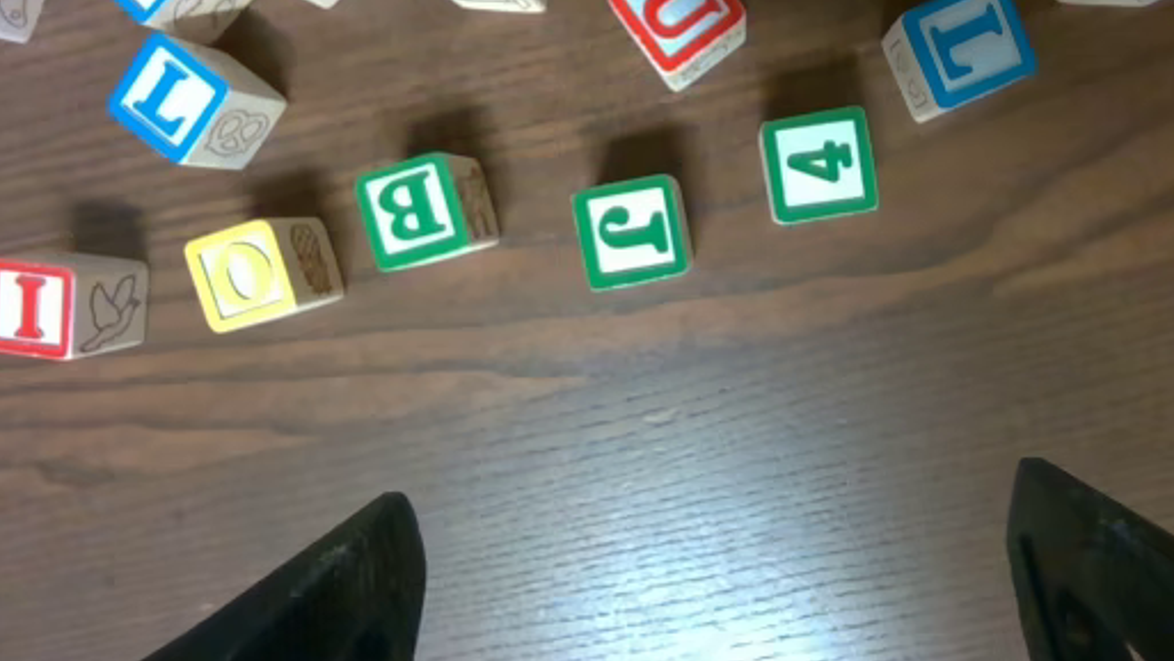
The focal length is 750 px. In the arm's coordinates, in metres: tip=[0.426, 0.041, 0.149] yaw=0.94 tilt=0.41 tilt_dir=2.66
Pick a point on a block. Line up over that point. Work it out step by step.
Block: at (678, 5)
Where the gripper would land: (724, 366)
Offset right in the image ≈ -0.013 m
Offset up in the image ≈ 0.109 m
Image right, in the arm's axes = (cos(yaw), sin(yaw)) = (cos(0.94), sin(0.94)) = (0.590, 0.808)
Image up, in the arm's axes = (-sin(yaw), cos(yaw)) = (-0.808, 0.590)
Move = offset right × image right + offset up × image up = -0.013 × (0.590, 0.808) + 0.109 × (-0.808, 0.590) = (-0.096, 0.054) m
New position = tip + move = (0.426, 0.041) + (-0.096, 0.054) = (0.330, 0.095) m
Length of the move = √((-0.096)² + 0.054²) = 0.110 m
Already lined up (within 0.02 m)? 0.110 ≥ 0.02, so no
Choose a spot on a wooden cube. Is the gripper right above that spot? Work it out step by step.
Wooden cube: at (266, 266)
Where the gripper would land: (724, 366)
Offset right in the image ≈ -0.140 m
Offset up in the image ≈ 0.034 m
Image right, in the arm's axes = (cos(yaw), sin(yaw)) = (cos(0.94), sin(0.94)) = (0.590, 0.808)
Image up, in the arm's axes = (-sin(yaw), cos(yaw)) = (-0.808, 0.590)
Move = offset right × image right + offset up × image up = -0.140 × (0.590, 0.808) + 0.034 × (-0.808, 0.590) = (-0.110, -0.093) m
New position = tip + move = (0.426, 0.041) + (-0.110, -0.093) = (0.316, -0.052) m
Length of the move = √((-0.110)² + (-0.093)²) = 0.144 m
Lined up (within 0.02 m)? 0.144 ≥ 0.02, so no
